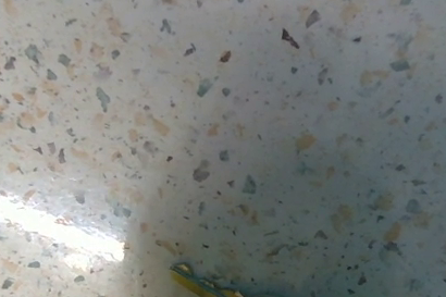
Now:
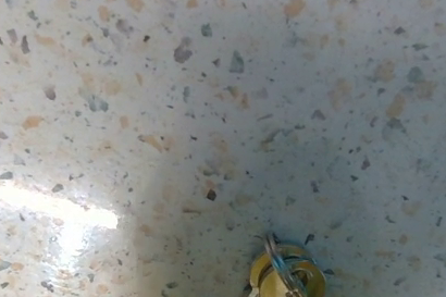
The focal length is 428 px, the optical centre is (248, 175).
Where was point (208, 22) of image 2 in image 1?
[226, 149]
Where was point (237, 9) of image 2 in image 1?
[253, 139]
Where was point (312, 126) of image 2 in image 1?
[315, 244]
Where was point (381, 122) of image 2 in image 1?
[378, 244]
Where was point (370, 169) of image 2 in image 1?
[366, 284]
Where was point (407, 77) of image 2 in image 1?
[405, 208]
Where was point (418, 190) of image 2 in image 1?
out of view
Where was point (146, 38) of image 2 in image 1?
[169, 158]
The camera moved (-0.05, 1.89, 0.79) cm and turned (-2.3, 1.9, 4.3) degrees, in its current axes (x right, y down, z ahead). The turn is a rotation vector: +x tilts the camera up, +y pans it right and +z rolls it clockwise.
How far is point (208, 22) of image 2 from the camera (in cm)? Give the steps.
In image 1: (226, 149)
Lens distortion: small
Corrected for the turn = (226, 149) rotated by (2.3, -1.9, -4.3) degrees = (209, 134)
Parallax in y = 134 - 22 = 112 px
Pixels from centre = 134 - 175 = -41 px
Depth = (focal length × move down - pixels from centre × move ahead) / parallax = (428 × 1.89 - (-41) × 0.79) / 112 = (808.92 - (-32.39)) / 112 = 841.31 / 112 = 7.5 cm
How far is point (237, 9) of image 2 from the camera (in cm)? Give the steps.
In image 1: (253, 139)
Lens distortion: small
Corrected for the turn = (253, 139) rotated by (2.3, -1.9, -4.3) degrees = (235, 122)
Parallax in y = 122 - 9 = 113 px
Pixels from centre = 122 - 175 = -53 px
Depth = (focal length × move down - pixels from centre × move ahead) / parallax = (428 × 1.89 - (-53) × 0.79) / 113 = (808.92 - (-41.87)) / 113 = 850.79 / 113 = 7.5 cm
